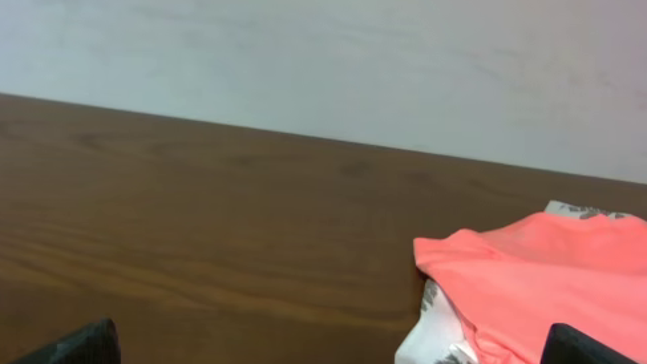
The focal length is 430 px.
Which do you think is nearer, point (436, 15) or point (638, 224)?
point (638, 224)

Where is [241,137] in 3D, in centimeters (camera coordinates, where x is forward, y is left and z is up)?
(58.9, 11.0, 6.0)

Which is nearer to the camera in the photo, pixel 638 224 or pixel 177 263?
pixel 177 263

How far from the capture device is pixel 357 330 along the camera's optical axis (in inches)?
12.38

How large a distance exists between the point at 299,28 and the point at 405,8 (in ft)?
0.432

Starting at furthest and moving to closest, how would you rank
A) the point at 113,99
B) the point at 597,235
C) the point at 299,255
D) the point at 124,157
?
the point at 113,99
the point at 124,157
the point at 597,235
the point at 299,255

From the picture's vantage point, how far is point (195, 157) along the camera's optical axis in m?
0.525

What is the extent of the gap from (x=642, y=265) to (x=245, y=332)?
1.225 feet

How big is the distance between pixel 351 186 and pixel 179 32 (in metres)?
0.302

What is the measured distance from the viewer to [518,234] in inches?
16.11

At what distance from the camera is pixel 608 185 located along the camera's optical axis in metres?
0.583

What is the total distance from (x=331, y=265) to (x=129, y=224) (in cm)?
18.9

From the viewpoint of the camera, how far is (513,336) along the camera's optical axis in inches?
11.30

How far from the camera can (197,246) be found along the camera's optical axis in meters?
0.381

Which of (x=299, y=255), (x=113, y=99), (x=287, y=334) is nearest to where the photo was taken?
(x=287, y=334)

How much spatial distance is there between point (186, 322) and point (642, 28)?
0.597 metres

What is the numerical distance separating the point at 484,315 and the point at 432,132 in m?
0.337

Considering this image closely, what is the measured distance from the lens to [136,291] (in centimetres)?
32.6

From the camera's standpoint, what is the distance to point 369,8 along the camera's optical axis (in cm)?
53.3

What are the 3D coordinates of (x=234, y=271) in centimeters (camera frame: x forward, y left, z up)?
(35.6, 7.4, -7.5)

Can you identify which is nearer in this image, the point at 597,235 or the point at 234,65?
the point at 597,235

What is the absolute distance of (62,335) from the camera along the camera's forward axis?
28.4 cm

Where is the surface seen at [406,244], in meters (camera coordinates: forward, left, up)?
(0.414, -0.080, -0.061)
